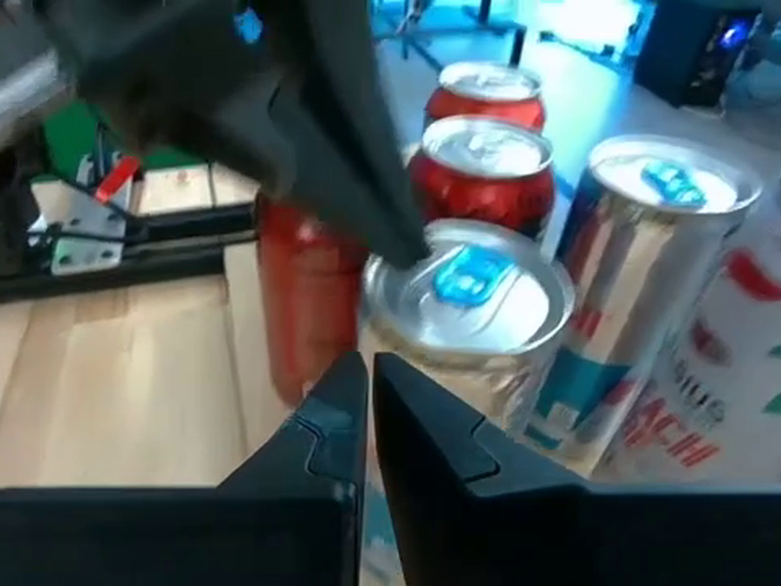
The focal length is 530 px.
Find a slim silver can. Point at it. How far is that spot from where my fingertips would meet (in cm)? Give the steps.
Where the fingertips would meet: pixel (379, 378), depth ≈ 10.9 cm
Slim silver can: pixel (663, 197), depth ≈ 16.7 cm
Ahead = object depth − fingertip depth = 16.7 − 10.9 = 5.8 cm
Right of the fingertips ≈ 9.6 cm
Down from the fingertips ≈ -4.7 cm
Distance = √(ahead² + right² + down²) = √(5.8² + 9.6² + (-4.7)²) = 12.2 cm
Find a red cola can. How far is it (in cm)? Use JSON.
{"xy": [311, 259], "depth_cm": 19.4}
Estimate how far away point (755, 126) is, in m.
2.515
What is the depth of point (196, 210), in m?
0.454
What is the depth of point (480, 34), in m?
3.671
